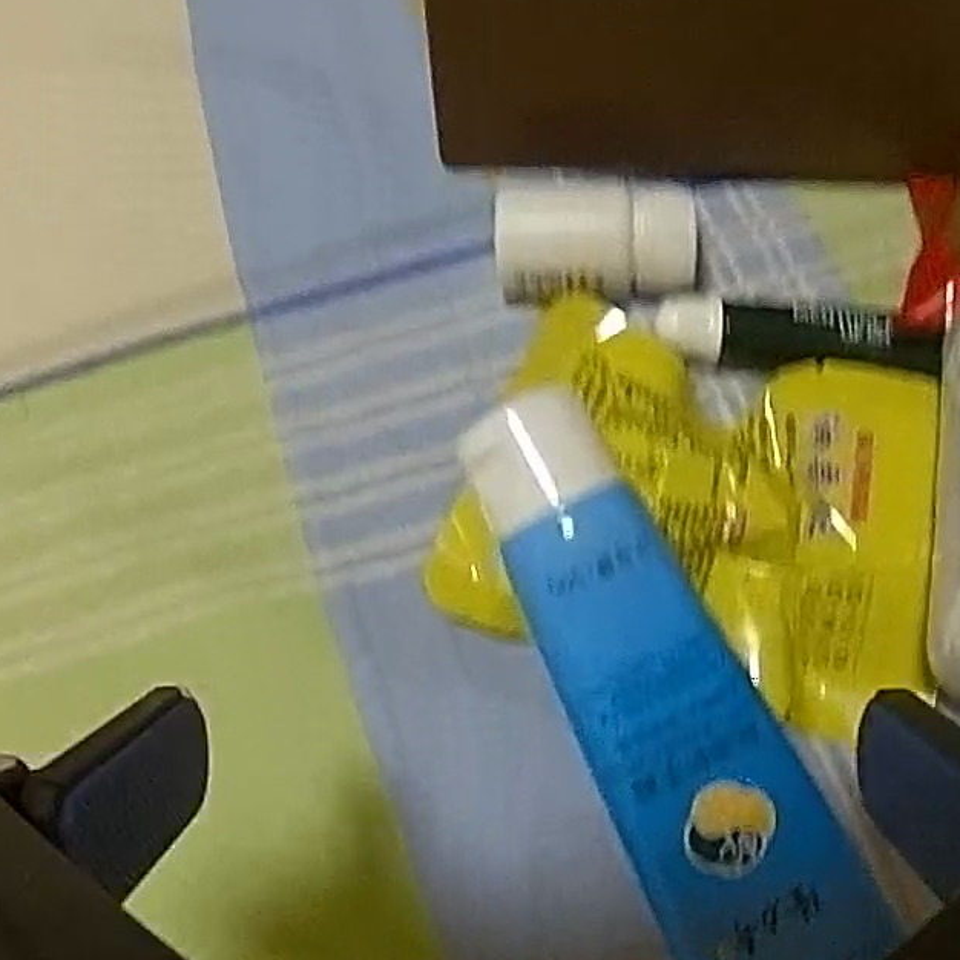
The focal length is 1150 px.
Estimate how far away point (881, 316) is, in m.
0.266
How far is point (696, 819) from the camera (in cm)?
20.2
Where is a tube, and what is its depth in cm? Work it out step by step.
Position in the image: (772, 914)
Edges: (585, 758), (740, 665)
Apparent span = sqrt((740 - 585)^2 + (758 - 665)^2) = 181 px
Real span ≈ 3.4 cm
Depth = focal length * real span / apparent span = 1150 * 3.4 / 181 = 21.6 cm
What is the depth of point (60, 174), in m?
0.296
